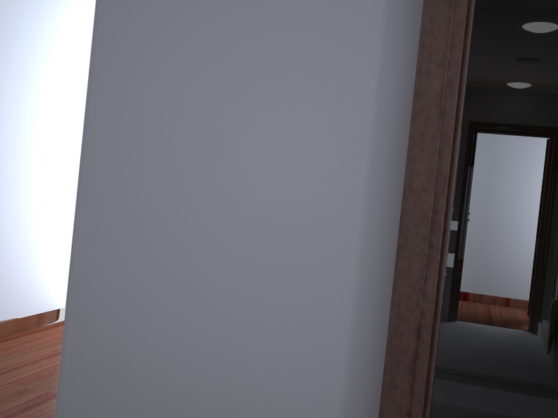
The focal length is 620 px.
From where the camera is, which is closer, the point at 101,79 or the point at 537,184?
the point at 101,79

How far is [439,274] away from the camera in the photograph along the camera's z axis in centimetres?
117

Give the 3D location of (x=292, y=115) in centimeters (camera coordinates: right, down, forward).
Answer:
(3, -19, 128)

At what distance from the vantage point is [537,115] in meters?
3.57

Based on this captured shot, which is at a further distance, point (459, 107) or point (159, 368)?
point (159, 368)

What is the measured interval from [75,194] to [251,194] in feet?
11.9

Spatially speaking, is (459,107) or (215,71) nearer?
(459,107)

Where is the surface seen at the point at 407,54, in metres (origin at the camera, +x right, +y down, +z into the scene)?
(0.25, -0.30, 1.21)

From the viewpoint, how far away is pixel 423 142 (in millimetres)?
1149

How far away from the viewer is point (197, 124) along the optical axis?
1342 mm

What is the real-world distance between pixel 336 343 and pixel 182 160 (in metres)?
0.50

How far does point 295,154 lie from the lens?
1277 mm

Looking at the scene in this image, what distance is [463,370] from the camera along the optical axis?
369 cm

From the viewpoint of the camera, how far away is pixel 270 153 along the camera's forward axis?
1.29m

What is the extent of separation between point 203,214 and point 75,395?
51cm

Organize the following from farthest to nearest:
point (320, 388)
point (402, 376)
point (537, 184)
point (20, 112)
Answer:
point (20, 112), point (537, 184), point (320, 388), point (402, 376)

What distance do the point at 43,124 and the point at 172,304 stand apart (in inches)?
128

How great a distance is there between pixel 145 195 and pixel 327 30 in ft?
1.72

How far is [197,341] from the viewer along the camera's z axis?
4.40 ft

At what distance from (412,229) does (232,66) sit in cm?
51

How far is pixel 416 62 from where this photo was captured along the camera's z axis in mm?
1205

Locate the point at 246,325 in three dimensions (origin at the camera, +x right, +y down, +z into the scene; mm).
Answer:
(-66, 243, 1308)

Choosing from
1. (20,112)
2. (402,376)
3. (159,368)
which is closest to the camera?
(402,376)
